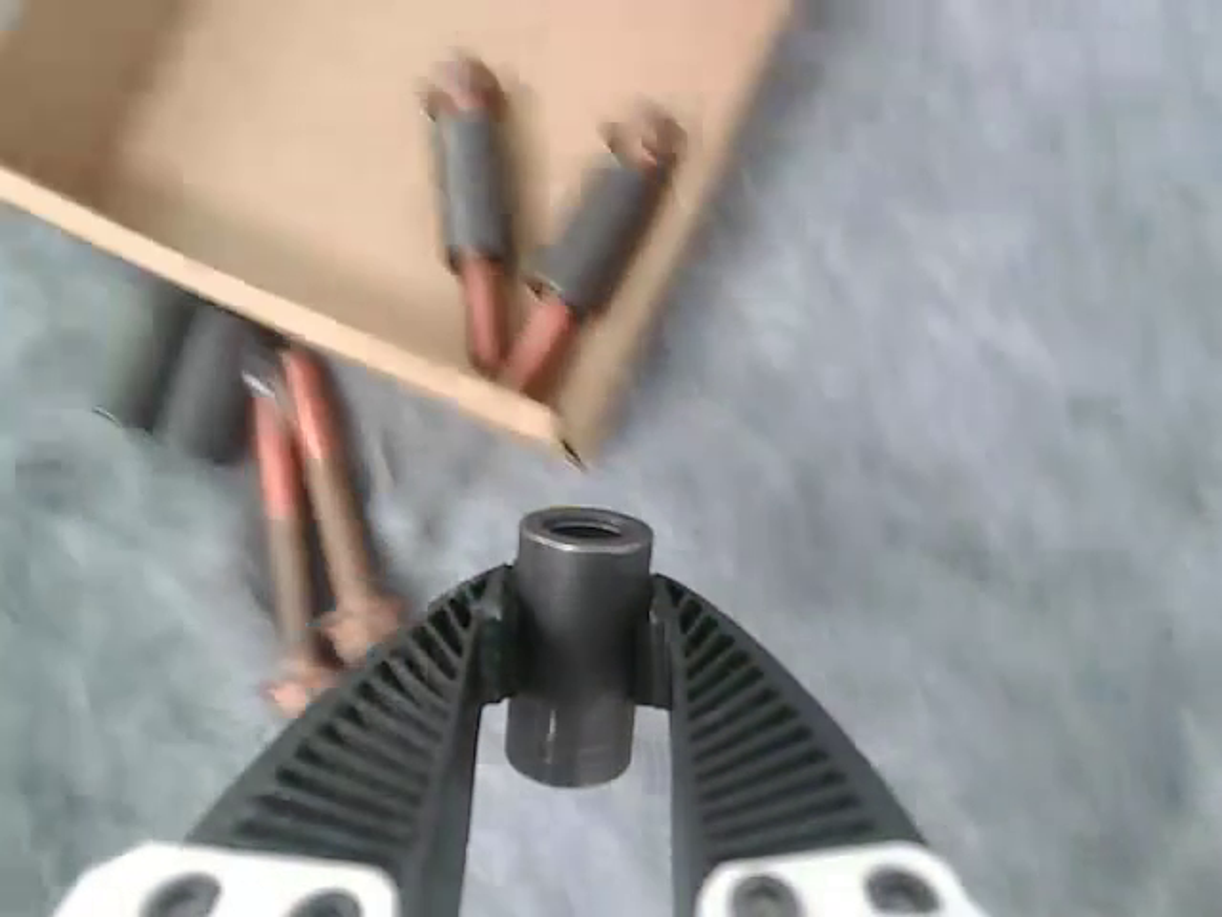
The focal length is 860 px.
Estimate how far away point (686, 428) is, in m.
0.204
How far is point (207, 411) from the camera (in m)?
0.203
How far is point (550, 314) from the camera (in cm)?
20.1
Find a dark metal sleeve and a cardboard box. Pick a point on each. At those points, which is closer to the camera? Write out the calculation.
Dark metal sleeve: pixel (583, 558), depth ≈ 11.2 cm
Cardboard box: pixel (235, 144), depth ≈ 23.1 cm
Depths: 11.2 < 23.1
Closer: dark metal sleeve
